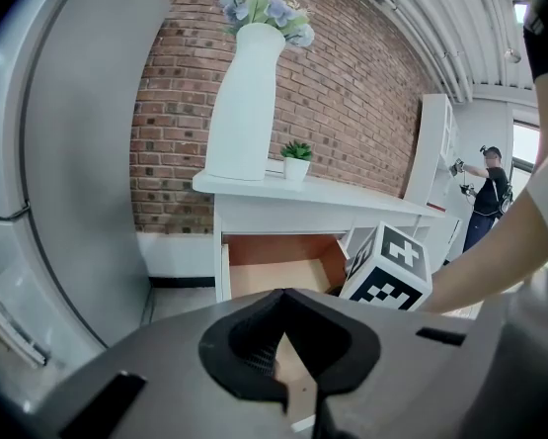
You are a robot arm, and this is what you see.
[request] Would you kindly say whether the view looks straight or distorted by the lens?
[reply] The view looks distorted, with a wide-angle, fisheye-like curve and stretching towards the edges.
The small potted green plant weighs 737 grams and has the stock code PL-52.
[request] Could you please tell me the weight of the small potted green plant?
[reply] The small potted green plant weighs 737 grams.
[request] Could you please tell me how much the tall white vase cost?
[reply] I'm sorry, but the vase's price can't be determined from the photo.
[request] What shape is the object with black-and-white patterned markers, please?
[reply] A cube
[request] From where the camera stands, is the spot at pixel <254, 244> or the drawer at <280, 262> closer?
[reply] Of the spot at pixel <254, 244> and the drawer at <280, 262>, the camera is closer to the spot at pixel <254, 244>.
